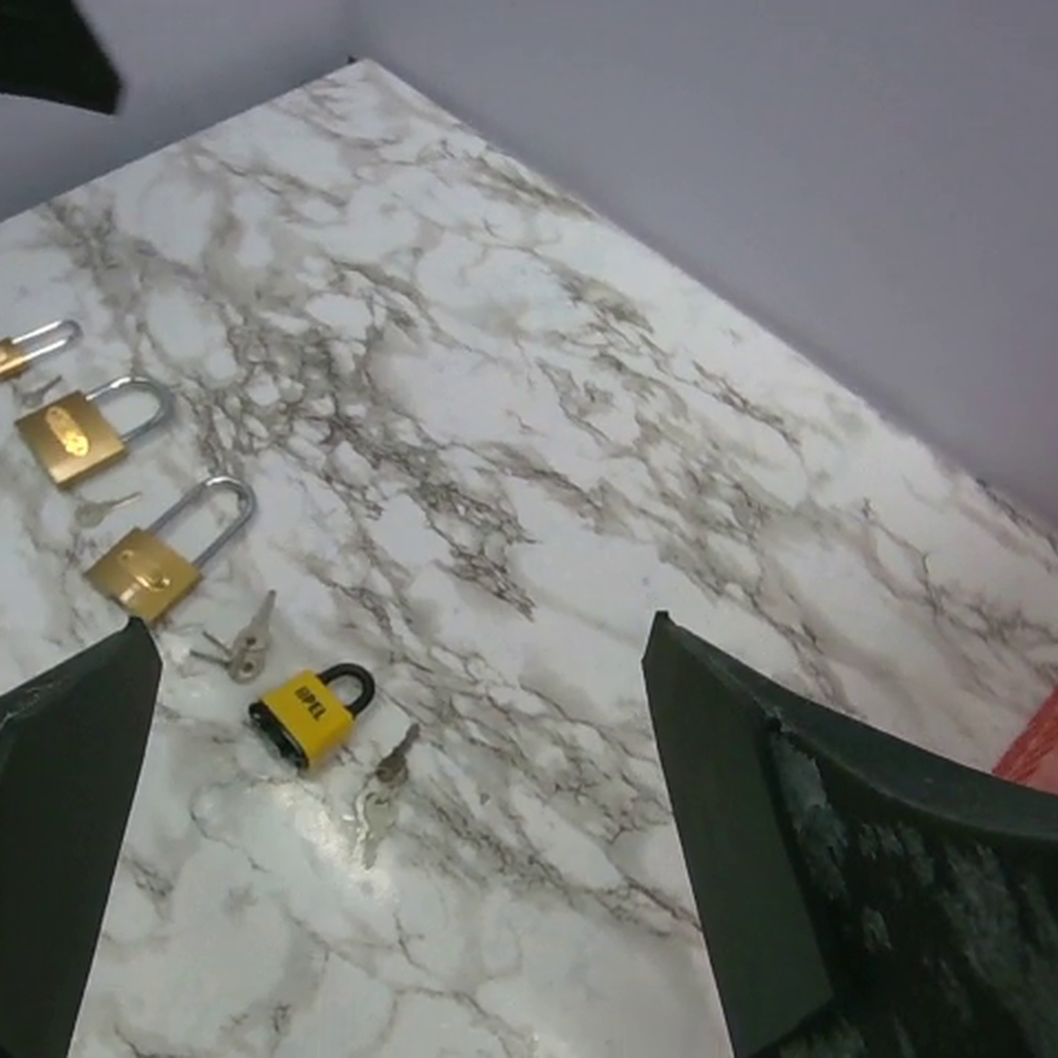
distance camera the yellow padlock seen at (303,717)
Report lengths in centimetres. I'd estimate 47.7 cm.
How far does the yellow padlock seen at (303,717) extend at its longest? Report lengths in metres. About 0.071 m.
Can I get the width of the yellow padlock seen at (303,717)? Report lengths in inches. About 1.8 in, judging by the image.
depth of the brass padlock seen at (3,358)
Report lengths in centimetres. The camera is 62.9 cm from the brass padlock seen at (3,358).
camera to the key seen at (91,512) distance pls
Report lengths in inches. About 22.5 in from the camera.
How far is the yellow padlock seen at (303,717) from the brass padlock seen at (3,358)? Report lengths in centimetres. Just about 36.7 cm.
